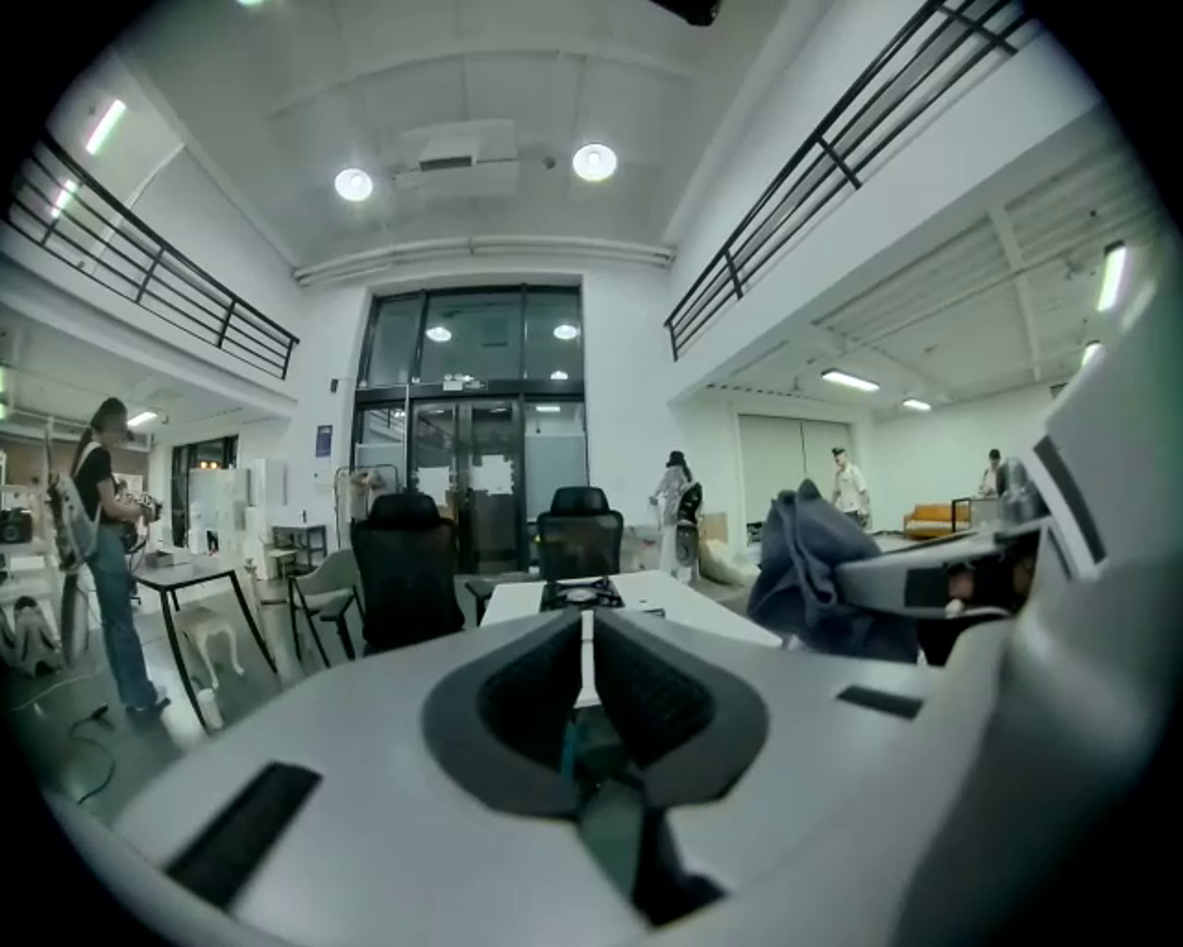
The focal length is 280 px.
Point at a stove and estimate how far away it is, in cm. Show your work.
Location: (597, 592)
Opposite edges: (541, 596), (615, 592)
Span in the image = sqrt((615 - 541)^2 + (596 - 592)^2) = 74 px
Physical span ≈ 20.6 cm
Distance = focal length * physical span / span in the image = 280 * 20.6 / 74 = 77.9 cm
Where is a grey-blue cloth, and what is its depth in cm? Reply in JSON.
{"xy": [810, 537], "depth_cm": 15.4}
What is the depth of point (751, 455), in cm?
410.1
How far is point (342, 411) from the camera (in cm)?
311.6
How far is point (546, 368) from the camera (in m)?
3.916
